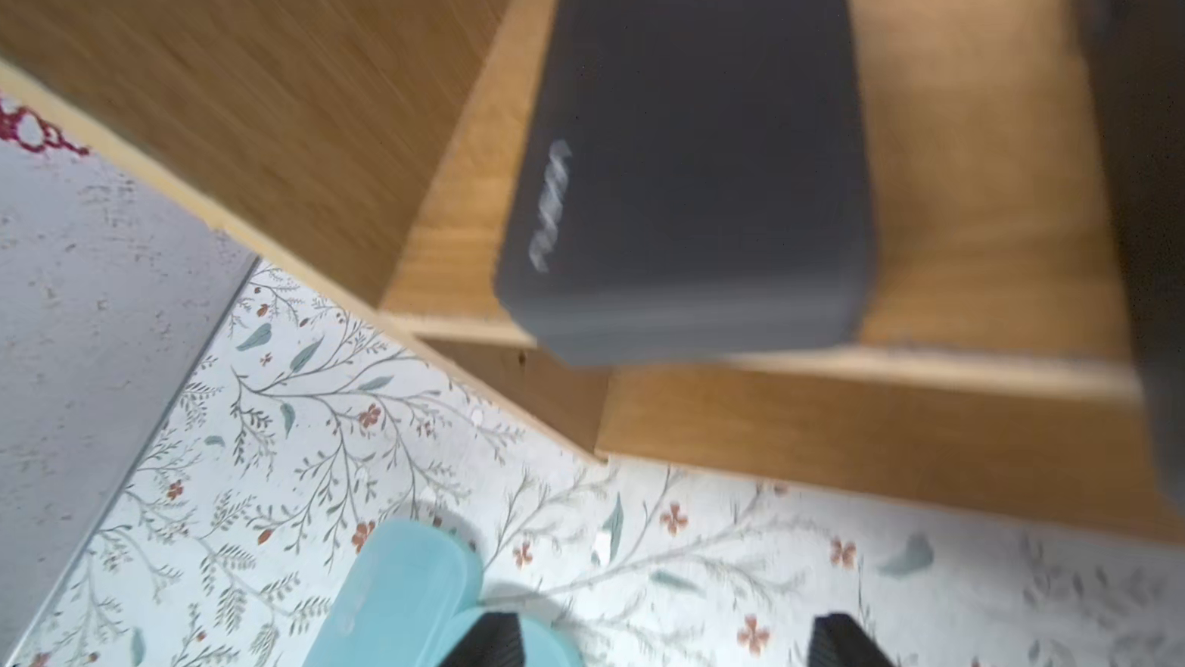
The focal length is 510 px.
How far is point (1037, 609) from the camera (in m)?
0.218
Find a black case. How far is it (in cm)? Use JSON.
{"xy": [687, 243], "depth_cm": 9.0}
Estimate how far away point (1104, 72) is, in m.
0.102
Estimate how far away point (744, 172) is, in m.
0.092
